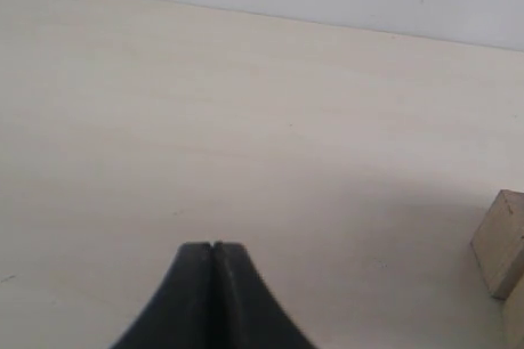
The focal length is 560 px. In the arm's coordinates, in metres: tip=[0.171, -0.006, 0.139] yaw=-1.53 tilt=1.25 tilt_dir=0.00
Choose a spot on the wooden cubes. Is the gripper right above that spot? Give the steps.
Wooden cubes: pixel (522, 240)
Spot straight below the gripper: below the picture
Error right in the picture ~ 0.197 m
Error up in the picture ~ 0.146 m
Picture right, in the arm's axes = (cos(yaw), sin(yaw)) = (cos(-1.53), sin(-1.53)) = (0.041, -0.999)
Picture up, in the arm's axes = (-sin(yaw), cos(yaw)) = (0.999, 0.041)
Move = error right * picture right + error up * picture up = 0.197 * (0.041, -0.999) + 0.146 * (0.999, 0.041) = (0.154, -0.191) m
New position = tip + move = (0.171, -0.006) + (0.154, -0.191) = (0.325, -0.197) m
Length of the move = sqrt(0.154**2 + (-0.191)**2) = 0.245 m
Lined up (within 0.02 m)? 0.245 >= 0.02, so no
